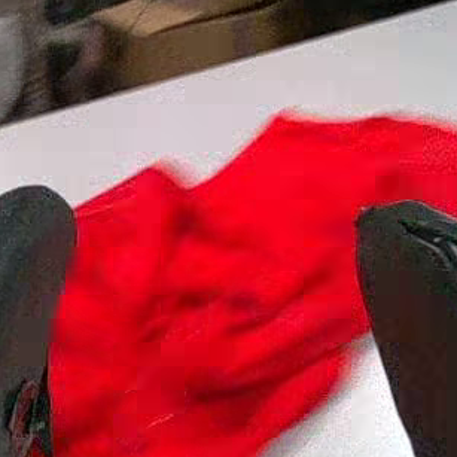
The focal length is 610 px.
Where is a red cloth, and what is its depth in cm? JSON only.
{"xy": [209, 317], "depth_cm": 26.6}
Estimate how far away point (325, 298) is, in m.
0.286
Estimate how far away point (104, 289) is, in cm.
26.7
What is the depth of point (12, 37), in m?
1.163
